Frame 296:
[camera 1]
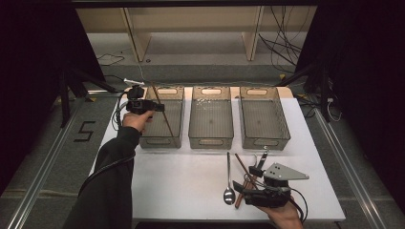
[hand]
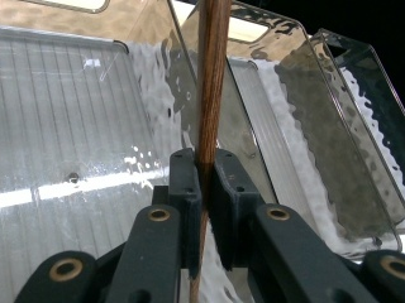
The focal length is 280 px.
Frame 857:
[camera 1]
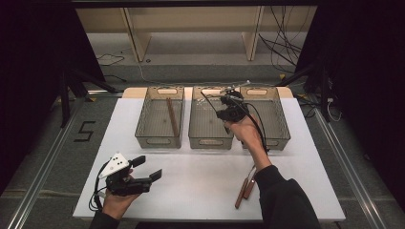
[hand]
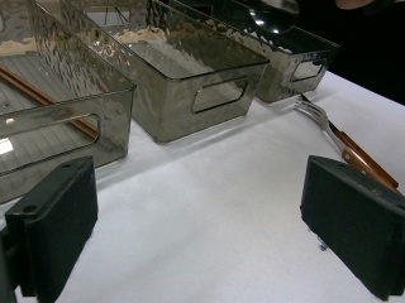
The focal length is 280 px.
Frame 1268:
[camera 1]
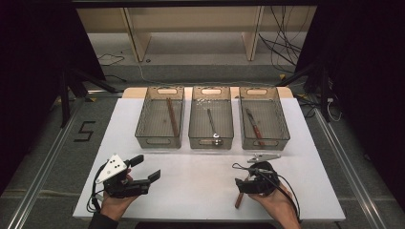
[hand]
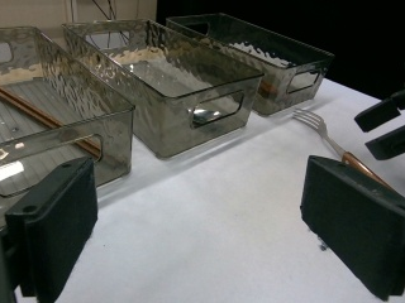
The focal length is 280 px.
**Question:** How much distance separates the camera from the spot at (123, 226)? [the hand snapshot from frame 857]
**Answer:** about 20.5 centimetres

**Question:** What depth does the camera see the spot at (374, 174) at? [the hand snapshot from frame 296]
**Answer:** about 32.4 centimetres

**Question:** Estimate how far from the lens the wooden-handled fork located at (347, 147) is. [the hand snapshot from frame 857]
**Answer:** about 34.3 centimetres

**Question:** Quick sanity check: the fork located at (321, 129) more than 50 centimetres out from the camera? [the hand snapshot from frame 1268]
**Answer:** no

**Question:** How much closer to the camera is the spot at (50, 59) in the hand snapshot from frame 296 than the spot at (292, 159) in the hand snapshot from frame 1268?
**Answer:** 13.3 centimetres

